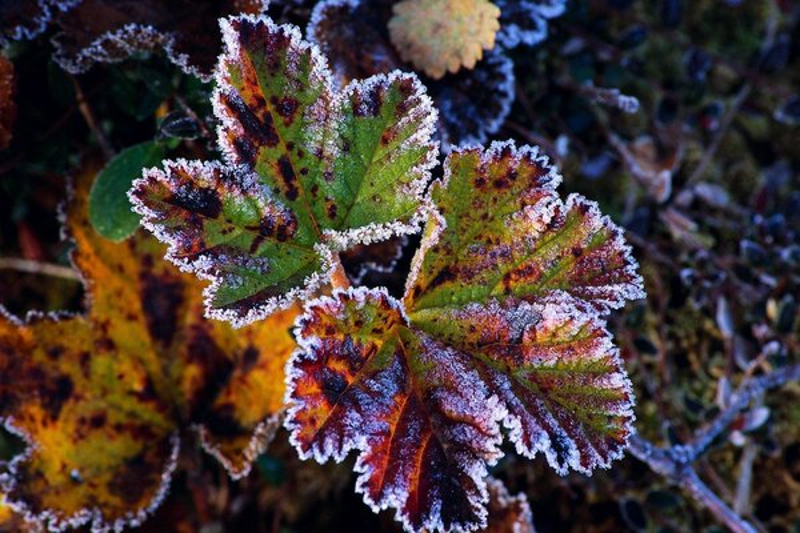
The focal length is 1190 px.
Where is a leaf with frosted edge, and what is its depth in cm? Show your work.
Location: (472, 348)
Opposite edges: (358, 489), (595, 207)
Size in the image = sqrt((595 - 358)^2 + (489 - 207)^2) = 368 px
Real size: about 4.7 cm
Distance = focal length * real size / size in the image = 1190 * 4.7 / 368 = 15.2 cm
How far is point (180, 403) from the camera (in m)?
0.192
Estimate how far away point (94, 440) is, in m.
0.185
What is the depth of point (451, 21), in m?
0.185
